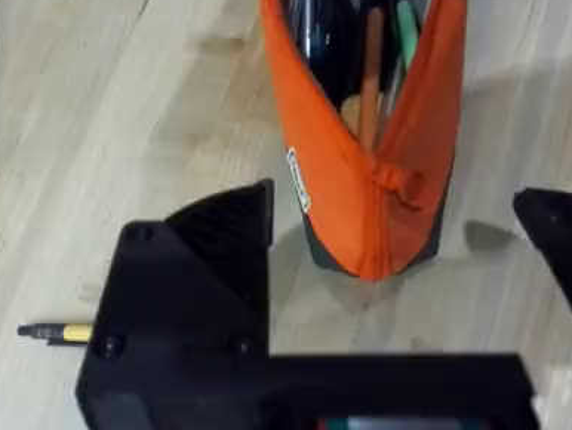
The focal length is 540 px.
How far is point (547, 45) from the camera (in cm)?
36.1
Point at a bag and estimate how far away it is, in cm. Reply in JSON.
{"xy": [371, 190], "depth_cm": 26.5}
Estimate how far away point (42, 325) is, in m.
0.364
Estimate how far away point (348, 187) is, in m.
0.272
